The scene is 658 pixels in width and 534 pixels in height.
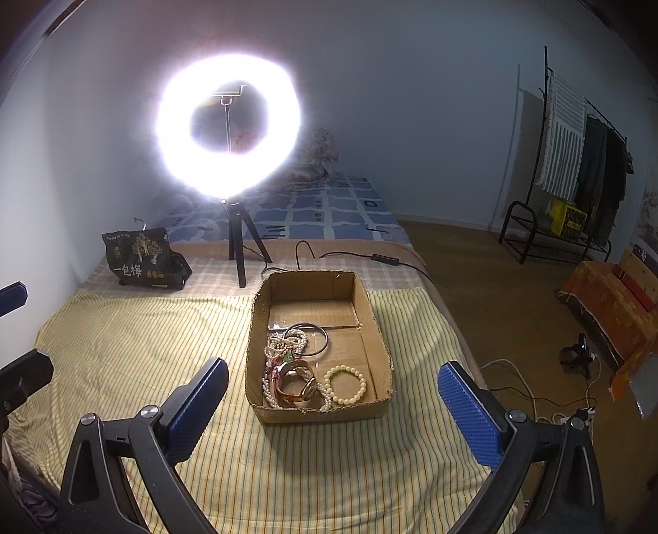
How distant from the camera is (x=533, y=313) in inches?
39.20

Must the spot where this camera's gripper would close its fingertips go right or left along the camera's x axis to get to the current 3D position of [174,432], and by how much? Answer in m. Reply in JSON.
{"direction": "left", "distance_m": 0.052}

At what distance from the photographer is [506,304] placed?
41.57 inches

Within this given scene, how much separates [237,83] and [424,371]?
583 millimetres

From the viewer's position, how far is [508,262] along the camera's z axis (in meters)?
1.422

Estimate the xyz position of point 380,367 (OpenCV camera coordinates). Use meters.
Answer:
(0.067, 0.112, 0.327)

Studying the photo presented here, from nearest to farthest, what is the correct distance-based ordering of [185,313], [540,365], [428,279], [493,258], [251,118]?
[251,118], [185,313], [428,279], [540,365], [493,258]

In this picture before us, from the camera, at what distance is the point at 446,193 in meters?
1.718

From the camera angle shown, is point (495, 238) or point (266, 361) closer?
point (266, 361)

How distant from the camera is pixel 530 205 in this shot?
1610 mm

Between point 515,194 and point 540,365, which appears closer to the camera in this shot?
point 540,365

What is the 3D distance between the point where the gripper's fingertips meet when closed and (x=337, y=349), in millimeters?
270

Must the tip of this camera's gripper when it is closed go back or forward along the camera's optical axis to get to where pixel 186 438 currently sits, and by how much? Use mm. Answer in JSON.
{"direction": "back", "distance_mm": 64}

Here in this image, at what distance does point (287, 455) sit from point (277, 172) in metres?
1.196

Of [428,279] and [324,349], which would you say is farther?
[428,279]

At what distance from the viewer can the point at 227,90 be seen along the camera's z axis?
1.066 ft

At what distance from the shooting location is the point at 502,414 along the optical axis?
0.063m

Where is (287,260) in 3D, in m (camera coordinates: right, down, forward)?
(-0.108, -0.062, 0.616)

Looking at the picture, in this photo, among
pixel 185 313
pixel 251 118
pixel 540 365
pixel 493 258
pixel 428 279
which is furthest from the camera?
pixel 493 258

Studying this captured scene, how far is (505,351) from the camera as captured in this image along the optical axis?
0.810 metres

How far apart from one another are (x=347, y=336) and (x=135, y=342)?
0.400 m

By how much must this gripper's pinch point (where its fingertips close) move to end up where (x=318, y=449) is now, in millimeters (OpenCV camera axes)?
(-17, 162, 132)

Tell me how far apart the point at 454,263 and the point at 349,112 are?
117.3 centimetres

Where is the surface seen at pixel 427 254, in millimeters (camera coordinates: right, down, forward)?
(574, -184, 1420)

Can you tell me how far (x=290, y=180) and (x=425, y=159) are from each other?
103.3 cm

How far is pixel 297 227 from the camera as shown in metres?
0.823

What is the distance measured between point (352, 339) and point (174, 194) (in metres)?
1.137
